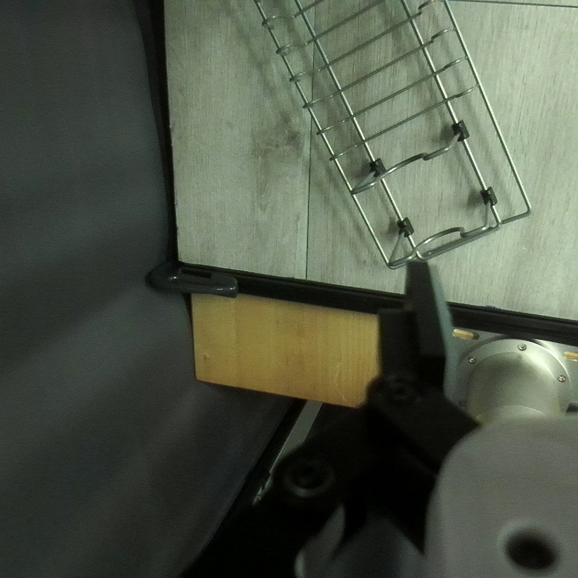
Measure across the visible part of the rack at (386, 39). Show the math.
True span ≈ 16.5 cm
Edges: (321, 138), (477, 73)
Span in pixels = √((477 − 321)² + (138 − 73)²) = 169 px
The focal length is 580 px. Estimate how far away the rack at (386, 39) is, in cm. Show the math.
Distance = focal length × true span ÷ span in pixels = 580 × 16.5 ÷ 169 = 56.6 cm
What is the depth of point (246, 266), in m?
0.664
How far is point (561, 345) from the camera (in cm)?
61.7
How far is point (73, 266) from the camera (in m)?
0.520
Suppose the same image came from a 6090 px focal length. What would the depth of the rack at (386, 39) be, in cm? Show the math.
Distance = focal length × true span ÷ span in pixels = 6090 × 16.5 ÷ 169 = 594.6 cm
